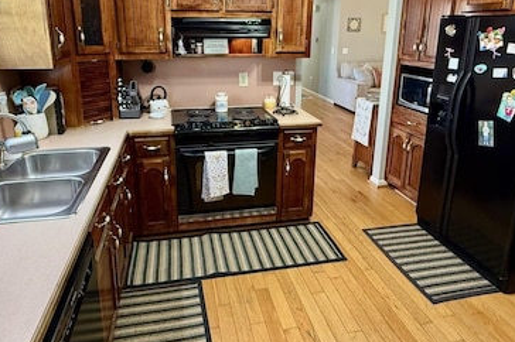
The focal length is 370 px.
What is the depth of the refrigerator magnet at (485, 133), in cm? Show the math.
Edges: (485, 119), (485, 147)
Actual size ~ 17.4 cm
Size in the image = 147 - 119 = 28 px
Depth = focal length * actual size / size in the image = 370 * 17.4 / 28 = 229.9 cm
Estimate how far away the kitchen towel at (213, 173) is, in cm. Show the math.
Edges: (215, 150), (215, 201)
Actual size ~ 36.8 cm
Size in the image = 201 - 150 = 51 px
Depth = focal length * actual size / size in the image = 370 * 36.8 / 51 = 267.0 cm
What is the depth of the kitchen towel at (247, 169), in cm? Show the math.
Edges: (246, 148), (245, 196)
Actual size ~ 35.1 cm
Size in the image = sqrt((246 - 245)**2 + (196 - 148)**2) = 48 px
Depth = focal length * actual size / size in the image = 370 * 35.1 / 48 = 270.6 cm
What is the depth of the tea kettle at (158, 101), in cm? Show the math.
Edges: (157, 85), (159, 118)
Actual size ~ 26.4 cm
Size in the image = sqrt((159 - 157)**2 + (118 - 85)**2) = 33 px
Depth = focal length * actual size / size in the image = 370 * 26.4 / 33 = 296.0 cm
